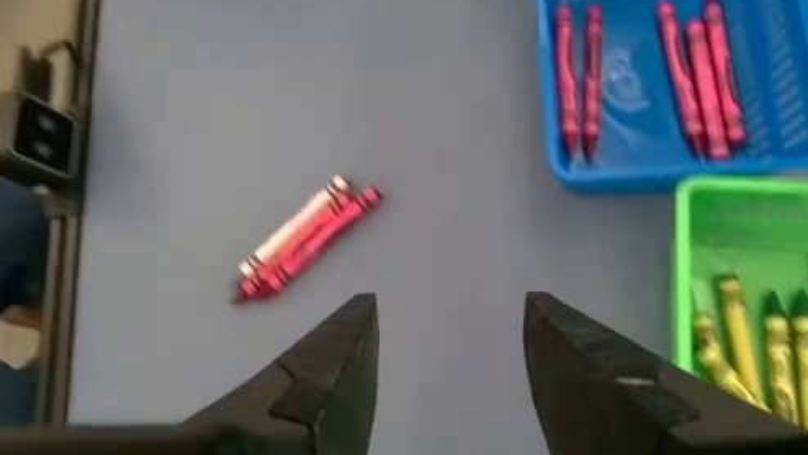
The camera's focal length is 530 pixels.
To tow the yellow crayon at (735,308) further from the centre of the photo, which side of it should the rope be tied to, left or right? right
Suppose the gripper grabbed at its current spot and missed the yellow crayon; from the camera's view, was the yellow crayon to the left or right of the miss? right
